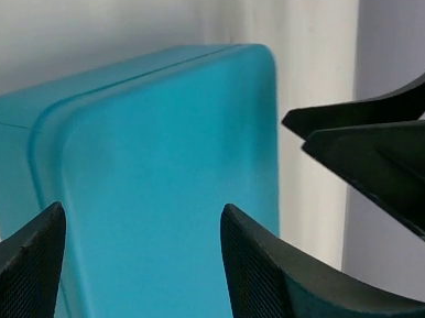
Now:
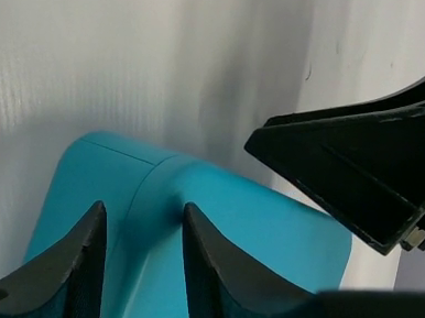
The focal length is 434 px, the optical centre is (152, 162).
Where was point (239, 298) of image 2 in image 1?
on the gripper
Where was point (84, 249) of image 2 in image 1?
on the gripper
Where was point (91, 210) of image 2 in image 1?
on the gripper
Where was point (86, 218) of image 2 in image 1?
on the gripper
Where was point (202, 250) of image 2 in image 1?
on the gripper
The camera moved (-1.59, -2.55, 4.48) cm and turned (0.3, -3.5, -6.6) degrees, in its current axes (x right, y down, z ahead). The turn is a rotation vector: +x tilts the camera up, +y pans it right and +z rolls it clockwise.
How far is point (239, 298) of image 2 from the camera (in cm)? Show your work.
Match in image 1: it moves with the camera, so can't triangulate
Depth by eye: about 7.1 cm
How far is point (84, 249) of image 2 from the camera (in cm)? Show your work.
Match in image 1: it moves with the camera, so can't triangulate
Depth by eye: about 10.1 cm
